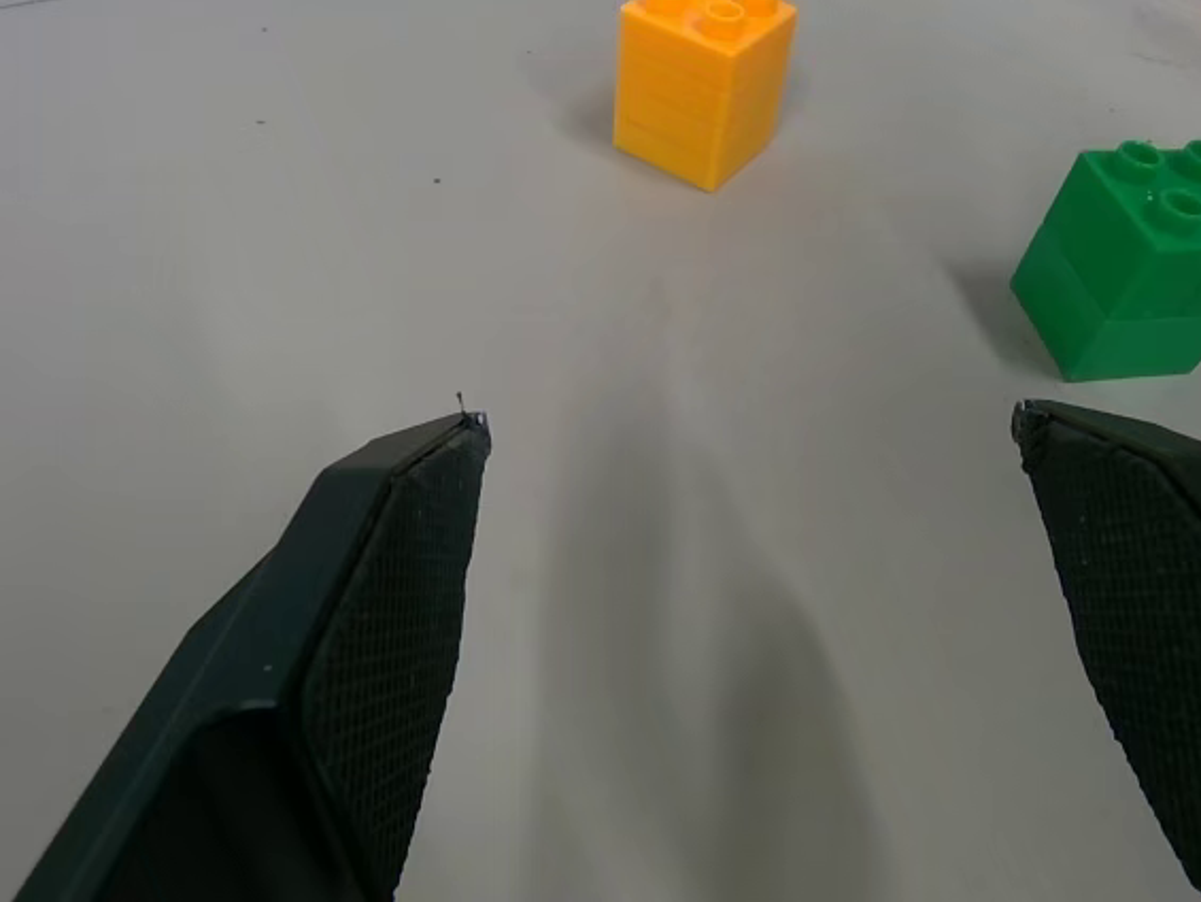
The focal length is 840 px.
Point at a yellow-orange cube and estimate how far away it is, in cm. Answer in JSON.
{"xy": [702, 71], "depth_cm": 18.9}
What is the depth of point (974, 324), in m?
0.195
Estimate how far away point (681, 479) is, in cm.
15.9
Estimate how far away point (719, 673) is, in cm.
13.5
